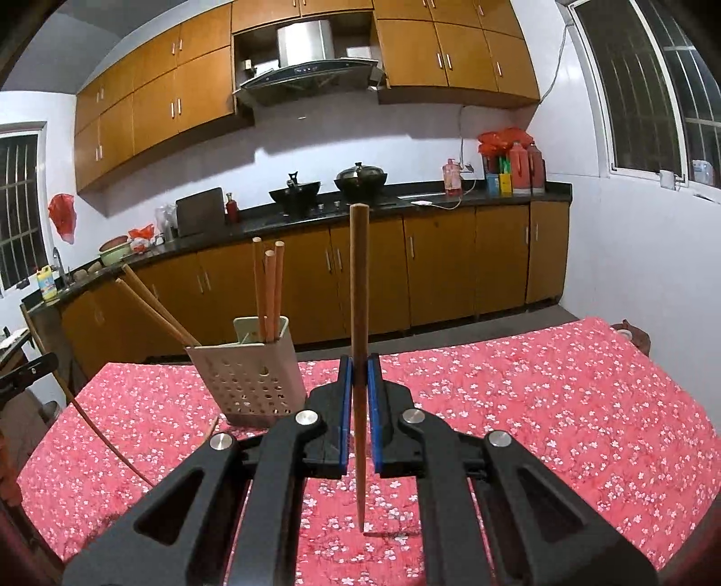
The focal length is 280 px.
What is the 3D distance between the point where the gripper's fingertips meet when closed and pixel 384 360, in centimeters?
34.2

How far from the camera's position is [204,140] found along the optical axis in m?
1.581

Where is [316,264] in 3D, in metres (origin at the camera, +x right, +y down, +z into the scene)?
(-0.224, -0.147, 1.425)

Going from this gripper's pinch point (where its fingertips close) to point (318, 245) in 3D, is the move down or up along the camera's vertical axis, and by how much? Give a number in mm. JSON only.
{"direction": "up", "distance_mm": 274}

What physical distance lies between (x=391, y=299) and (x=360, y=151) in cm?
104.0

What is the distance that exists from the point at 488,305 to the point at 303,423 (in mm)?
1725

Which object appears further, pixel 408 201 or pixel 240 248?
pixel 408 201

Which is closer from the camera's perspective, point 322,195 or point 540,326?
point 540,326

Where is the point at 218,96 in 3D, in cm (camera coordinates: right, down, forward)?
(-84.8, -117.7, 119.6)

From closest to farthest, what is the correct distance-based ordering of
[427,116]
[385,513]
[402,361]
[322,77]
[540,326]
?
1. [385,513]
2. [402,361]
3. [322,77]
4. [540,326]
5. [427,116]

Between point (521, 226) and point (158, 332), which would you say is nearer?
point (521, 226)

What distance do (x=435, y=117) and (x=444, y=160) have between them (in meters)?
0.336

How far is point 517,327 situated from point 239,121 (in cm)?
219.0

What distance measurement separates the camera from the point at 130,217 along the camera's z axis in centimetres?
172.9

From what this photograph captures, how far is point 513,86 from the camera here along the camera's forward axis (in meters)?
1.253

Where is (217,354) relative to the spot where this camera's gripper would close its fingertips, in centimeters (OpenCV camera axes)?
(-16.5, 3.5, 15.7)

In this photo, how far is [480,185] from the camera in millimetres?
1818

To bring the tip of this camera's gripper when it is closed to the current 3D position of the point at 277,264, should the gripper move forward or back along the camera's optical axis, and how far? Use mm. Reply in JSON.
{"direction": "forward", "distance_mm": 90}

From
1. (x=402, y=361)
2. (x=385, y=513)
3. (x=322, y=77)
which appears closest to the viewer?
(x=385, y=513)

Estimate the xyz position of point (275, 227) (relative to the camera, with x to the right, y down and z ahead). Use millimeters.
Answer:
(-427, -329, 1341)

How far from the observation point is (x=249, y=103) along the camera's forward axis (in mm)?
1409

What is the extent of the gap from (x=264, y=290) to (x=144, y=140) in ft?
6.442

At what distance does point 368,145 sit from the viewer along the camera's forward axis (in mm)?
1723

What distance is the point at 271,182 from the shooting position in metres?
1.769

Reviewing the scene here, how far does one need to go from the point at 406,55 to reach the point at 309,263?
4.537 feet

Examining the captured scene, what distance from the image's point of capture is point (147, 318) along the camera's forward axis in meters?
1.467

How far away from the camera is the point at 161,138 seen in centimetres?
124.4
